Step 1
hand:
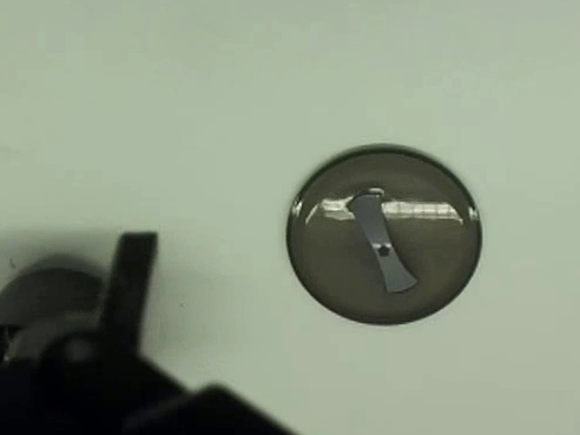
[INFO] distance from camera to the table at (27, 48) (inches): 19.4
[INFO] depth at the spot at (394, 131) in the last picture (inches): 19.6
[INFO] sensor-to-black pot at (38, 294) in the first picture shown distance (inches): 19.6
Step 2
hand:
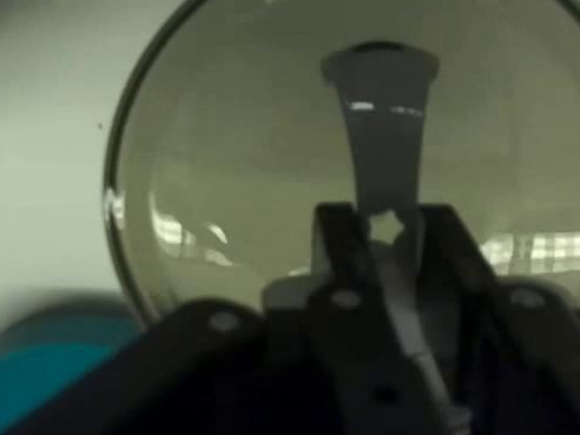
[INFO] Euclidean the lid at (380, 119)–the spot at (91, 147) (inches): 5.4
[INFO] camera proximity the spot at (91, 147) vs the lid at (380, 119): lid at (380, 119)
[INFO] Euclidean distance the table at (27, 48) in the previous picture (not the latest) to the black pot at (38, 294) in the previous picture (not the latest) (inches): 5.7
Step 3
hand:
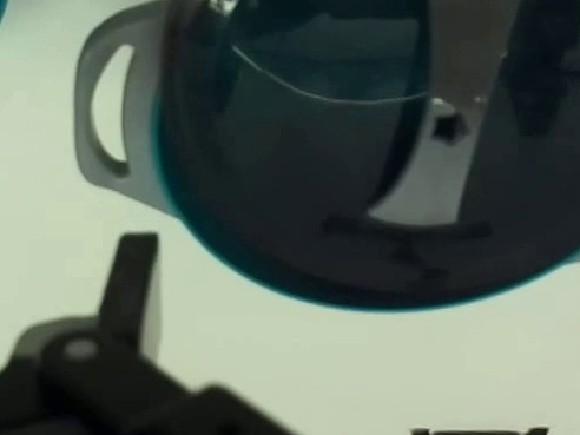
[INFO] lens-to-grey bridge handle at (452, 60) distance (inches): 6.9
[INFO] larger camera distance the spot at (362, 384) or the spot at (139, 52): spot at (362, 384)
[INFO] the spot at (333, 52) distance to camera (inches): 6.8
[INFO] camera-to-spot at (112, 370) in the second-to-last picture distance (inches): 4.3
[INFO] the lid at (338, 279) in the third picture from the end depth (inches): 20.9
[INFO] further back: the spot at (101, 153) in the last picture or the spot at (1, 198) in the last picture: spot at (1, 198) in the last picture
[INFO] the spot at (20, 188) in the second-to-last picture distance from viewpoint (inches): 11.1
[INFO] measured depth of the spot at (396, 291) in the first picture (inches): 20.9
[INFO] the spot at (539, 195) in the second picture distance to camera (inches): 7.5
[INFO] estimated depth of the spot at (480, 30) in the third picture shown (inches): 6.8
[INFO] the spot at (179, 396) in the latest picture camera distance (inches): 3.9
